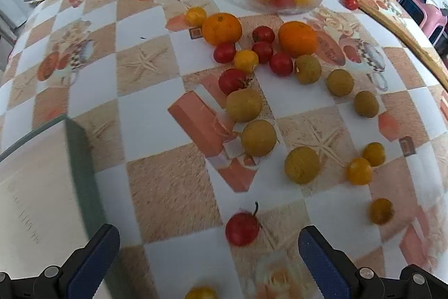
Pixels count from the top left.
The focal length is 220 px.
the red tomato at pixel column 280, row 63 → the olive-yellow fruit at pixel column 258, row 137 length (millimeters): 75
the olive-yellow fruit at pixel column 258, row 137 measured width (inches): 1.0
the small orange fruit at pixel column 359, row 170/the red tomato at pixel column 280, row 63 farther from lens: red tomato
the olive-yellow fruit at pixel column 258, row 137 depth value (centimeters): 14.3
